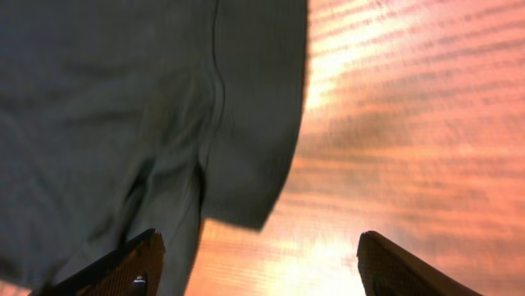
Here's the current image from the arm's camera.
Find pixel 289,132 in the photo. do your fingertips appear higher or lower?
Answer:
Lower
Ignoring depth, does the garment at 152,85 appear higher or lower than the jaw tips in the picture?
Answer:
Higher
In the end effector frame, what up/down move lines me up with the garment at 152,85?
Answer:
Up: 28 millimetres
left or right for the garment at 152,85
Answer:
Left
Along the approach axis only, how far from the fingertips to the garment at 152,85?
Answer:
About 138 millimetres
